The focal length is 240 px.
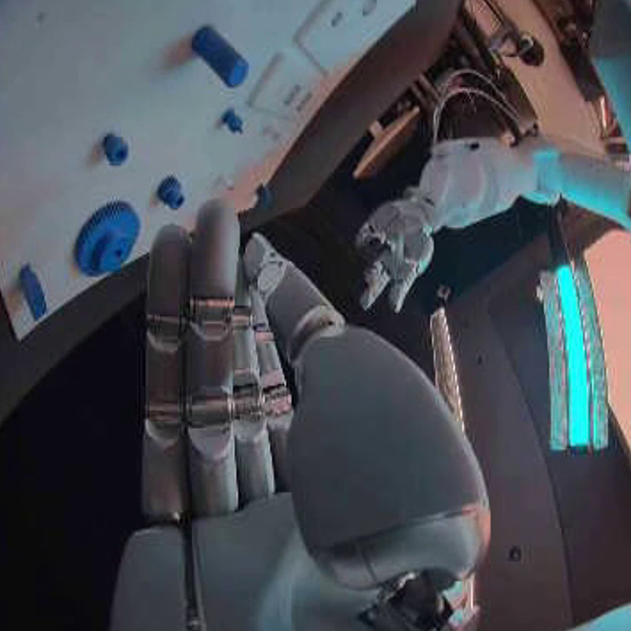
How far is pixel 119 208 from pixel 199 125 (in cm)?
8.5

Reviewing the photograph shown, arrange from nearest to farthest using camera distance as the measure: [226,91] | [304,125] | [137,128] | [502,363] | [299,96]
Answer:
[137,128]
[226,91]
[299,96]
[304,125]
[502,363]

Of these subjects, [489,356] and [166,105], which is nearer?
[166,105]

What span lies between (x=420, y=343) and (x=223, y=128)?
221.0cm

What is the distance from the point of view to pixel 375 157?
1.659m

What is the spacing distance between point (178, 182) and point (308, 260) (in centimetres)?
112.4

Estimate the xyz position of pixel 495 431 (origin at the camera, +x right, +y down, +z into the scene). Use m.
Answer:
(1.271, 0.615, 1.321)

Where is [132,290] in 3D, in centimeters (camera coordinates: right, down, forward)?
(-23.6, -3.2, 25.8)

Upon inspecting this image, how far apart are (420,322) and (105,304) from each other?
2.602 metres

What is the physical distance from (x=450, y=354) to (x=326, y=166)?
210.4 centimetres

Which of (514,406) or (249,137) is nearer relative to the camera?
(249,137)

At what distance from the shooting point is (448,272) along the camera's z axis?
2689mm

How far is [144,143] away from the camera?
131 mm

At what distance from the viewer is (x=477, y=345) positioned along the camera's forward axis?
1.979 m

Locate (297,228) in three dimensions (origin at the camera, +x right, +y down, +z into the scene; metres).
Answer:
(-0.105, -0.418, 1.406)

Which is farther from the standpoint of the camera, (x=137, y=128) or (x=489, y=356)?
(x=489, y=356)

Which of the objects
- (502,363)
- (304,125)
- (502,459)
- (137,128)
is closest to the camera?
(137,128)

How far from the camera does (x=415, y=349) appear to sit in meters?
1.932

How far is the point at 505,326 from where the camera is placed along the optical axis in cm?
180.4

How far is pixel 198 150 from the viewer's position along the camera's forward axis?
191 mm

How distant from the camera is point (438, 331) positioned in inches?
100.01

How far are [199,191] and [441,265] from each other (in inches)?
118.34

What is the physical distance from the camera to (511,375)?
1.493m
